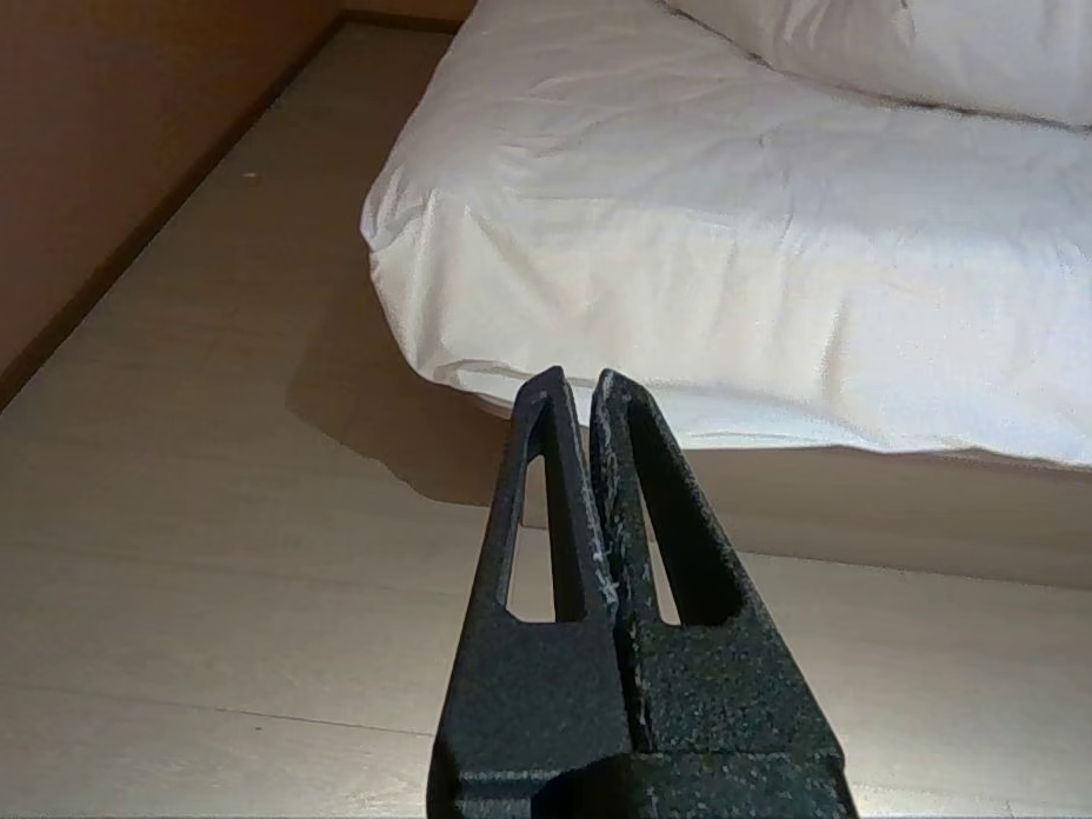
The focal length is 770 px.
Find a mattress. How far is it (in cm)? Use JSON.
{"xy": [877, 274], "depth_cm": 73.7}
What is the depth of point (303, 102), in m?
2.094
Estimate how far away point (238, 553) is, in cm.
105.5
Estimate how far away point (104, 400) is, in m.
1.252
